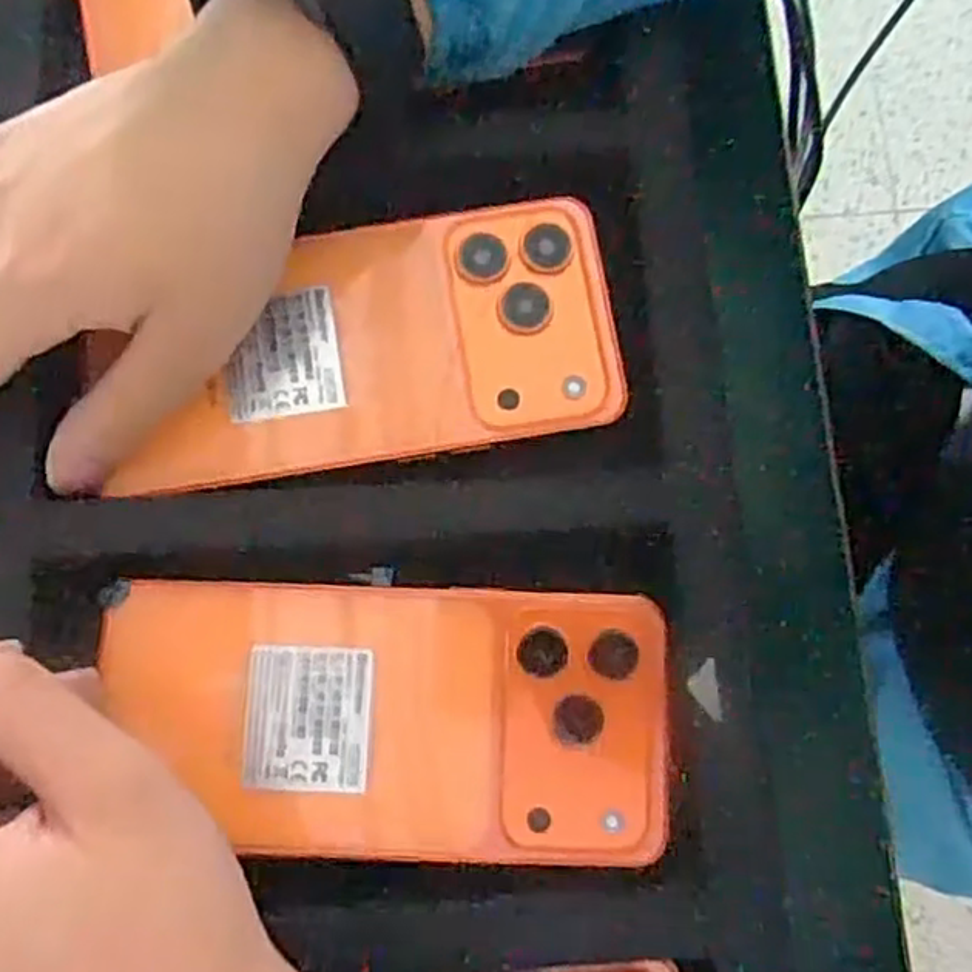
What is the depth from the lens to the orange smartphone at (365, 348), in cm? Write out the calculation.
Edge pixels: (111, 479), (629, 398)
Real span across the line of sight ≈ 16.2 cm
Span in pixels = √((629 − 111)² + (479 − 398)²) = 524 px
Focal length ≈ 970 px
Distance from the camera = focal length × real span / span in pixels = 970 × 16.2 / 524 = 30.0 cm
